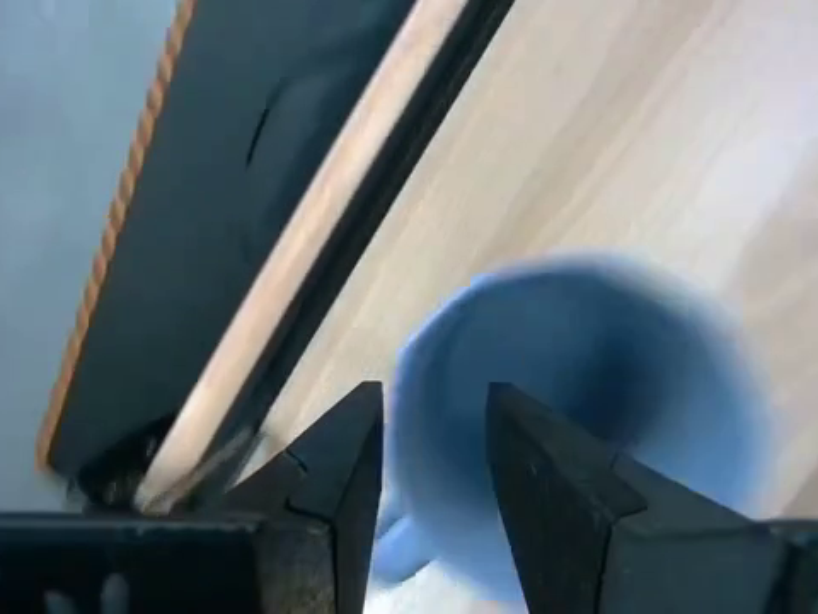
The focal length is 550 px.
the blue mug left or right of hand	right
the wooden strip at pixel (357, 139) distance (gripper tips) (mm)	188
the blue mug forward offset from the gripper tips along the gripper's pointing direction (mm)	110
